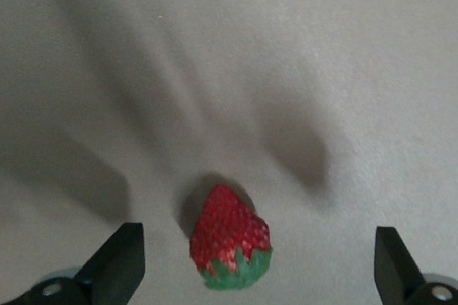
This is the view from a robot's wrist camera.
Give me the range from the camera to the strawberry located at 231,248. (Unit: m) 0.143 meters
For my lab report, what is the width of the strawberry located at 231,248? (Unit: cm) 3.3 centimeters
